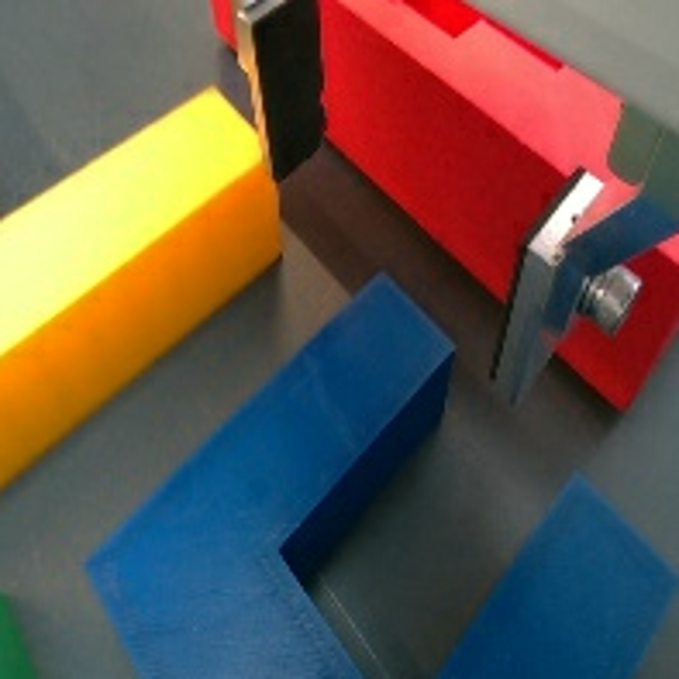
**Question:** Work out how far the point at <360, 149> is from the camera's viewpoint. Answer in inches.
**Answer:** Approx. 8.7 in

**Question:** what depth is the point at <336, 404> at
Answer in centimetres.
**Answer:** Approx. 14.4 cm

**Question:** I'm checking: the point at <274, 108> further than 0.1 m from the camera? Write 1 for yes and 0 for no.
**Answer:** 1

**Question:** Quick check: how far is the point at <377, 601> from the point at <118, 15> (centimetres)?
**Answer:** Approx. 26.4 cm

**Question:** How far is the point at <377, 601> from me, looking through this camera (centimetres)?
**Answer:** Approx. 14.9 cm

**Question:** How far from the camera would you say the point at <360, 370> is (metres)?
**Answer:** Approx. 0.149 m

